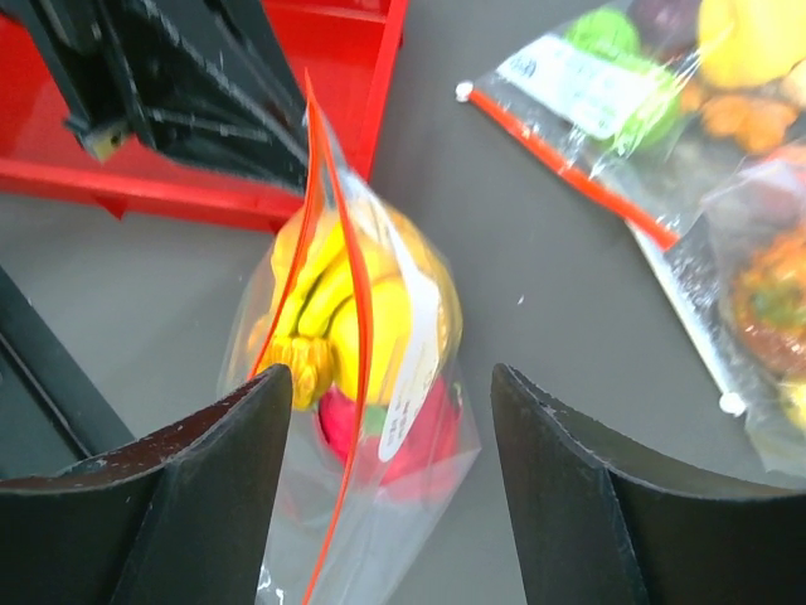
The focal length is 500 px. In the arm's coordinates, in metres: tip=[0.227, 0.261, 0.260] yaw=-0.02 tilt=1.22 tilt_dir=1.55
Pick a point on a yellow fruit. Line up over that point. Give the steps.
Yellow fruit: pixel (751, 40)
Where the gripper would land: (390, 443)
Offset right in the image ≈ 0.286 m
Offset up in the image ≈ 0.306 m
Image right, in the arm's axes = (cos(yaw), sin(yaw)) = (cos(-0.02), sin(-0.02)) = (1.000, -0.020)
Image up, in the arm's axes = (-sin(yaw), cos(yaw)) = (0.020, 1.000)
Move = offset right × image right + offset up × image up = 0.286 × (1.000, -0.020) + 0.306 × (0.020, 1.000) = (0.292, 0.300) m
Goal = tip + move = (0.227, 0.261) + (0.292, 0.300) = (0.519, 0.561) m
Length of the move = √(0.292² + 0.300²) = 0.419 m
Lined up before moving (within 0.02 m)? 0.419 ≥ 0.02, so no
